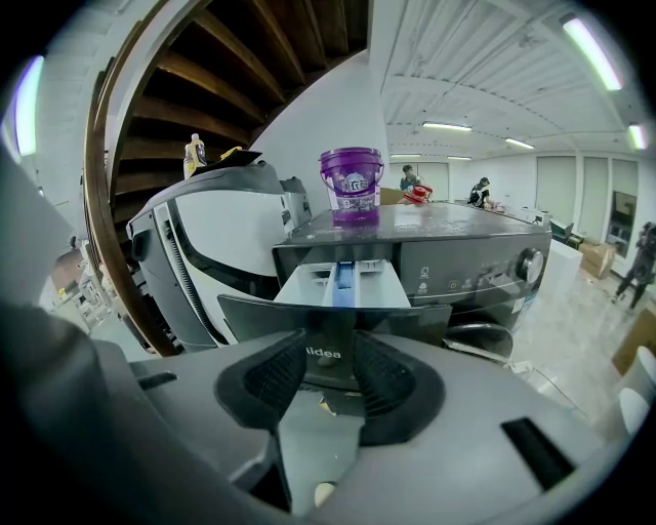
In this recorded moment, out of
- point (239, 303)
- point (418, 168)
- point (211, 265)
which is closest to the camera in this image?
point (239, 303)

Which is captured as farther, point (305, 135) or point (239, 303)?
point (305, 135)

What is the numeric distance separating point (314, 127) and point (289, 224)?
52.28 inches

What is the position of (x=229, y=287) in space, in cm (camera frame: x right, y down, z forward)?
(-32.2, 9.3, 43.7)

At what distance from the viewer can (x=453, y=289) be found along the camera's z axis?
20.5cm

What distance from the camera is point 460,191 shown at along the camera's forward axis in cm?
408.9

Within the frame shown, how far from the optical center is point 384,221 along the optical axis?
0.309 meters

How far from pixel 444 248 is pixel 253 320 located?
0.822 ft

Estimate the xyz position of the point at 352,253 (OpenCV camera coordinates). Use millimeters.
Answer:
(32, -7, 225)

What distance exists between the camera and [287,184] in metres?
1.142

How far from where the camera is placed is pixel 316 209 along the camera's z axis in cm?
158.8

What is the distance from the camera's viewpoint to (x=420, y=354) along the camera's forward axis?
0.065m

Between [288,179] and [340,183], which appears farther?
[288,179]

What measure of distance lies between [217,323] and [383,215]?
656 millimetres

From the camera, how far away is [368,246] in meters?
0.215

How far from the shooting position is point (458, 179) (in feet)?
13.109

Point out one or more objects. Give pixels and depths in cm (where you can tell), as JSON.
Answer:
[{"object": "dark grey front-loading washing machine", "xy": [472, 266], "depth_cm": 18.9}, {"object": "round purple plastic bucket", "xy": [350, 185], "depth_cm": 34.8}, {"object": "pulled-out white plastic detergent drawer", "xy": [343, 283]}]

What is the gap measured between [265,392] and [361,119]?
6.330 feet
